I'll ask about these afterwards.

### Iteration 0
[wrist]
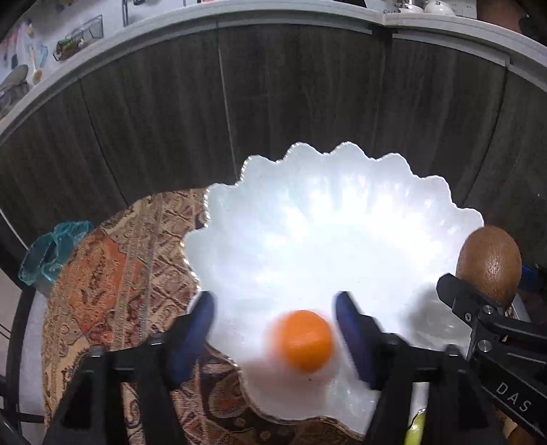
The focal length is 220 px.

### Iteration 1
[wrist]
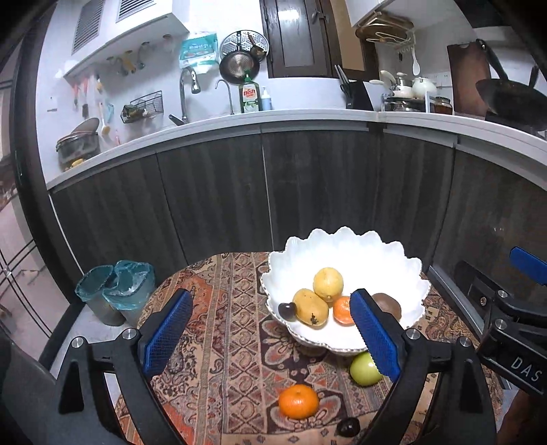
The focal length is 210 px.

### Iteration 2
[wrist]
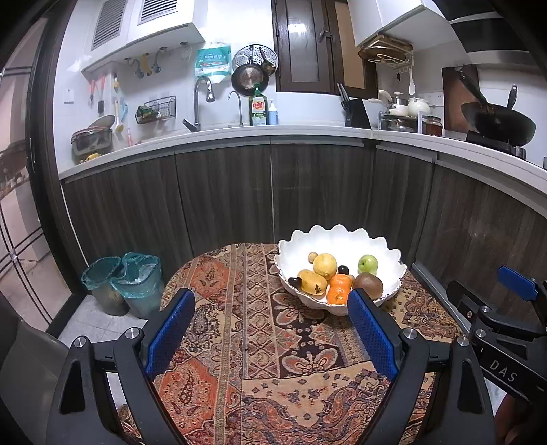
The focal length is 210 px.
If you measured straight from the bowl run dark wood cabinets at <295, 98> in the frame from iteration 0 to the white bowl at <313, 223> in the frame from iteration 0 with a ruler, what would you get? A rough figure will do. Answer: 43 cm
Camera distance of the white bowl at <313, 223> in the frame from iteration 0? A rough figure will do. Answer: 25 cm
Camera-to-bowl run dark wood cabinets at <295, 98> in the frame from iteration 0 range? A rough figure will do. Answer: 53 cm
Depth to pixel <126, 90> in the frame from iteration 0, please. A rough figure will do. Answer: 42 cm
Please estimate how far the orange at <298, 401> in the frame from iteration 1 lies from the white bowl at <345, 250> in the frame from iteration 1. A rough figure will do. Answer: 32 cm
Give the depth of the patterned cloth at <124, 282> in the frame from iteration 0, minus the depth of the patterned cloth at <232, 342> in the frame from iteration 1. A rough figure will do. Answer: -9 cm
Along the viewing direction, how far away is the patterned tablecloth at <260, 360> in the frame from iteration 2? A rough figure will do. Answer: 29 cm
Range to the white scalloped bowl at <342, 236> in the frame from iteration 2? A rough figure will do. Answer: 53 cm
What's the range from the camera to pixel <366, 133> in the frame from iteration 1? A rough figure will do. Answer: 66 cm
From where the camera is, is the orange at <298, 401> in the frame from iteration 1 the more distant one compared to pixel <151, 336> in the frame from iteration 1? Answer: Yes
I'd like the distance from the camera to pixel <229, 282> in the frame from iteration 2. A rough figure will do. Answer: 46 cm
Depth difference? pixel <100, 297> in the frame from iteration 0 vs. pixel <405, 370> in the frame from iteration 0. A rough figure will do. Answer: 13 cm
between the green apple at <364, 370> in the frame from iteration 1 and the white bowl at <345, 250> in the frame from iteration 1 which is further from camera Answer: The white bowl
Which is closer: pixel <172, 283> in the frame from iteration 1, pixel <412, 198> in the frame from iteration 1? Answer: Pixel <172, 283> in the frame from iteration 1
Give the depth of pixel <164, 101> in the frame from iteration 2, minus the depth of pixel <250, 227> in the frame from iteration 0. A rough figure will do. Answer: 87 cm
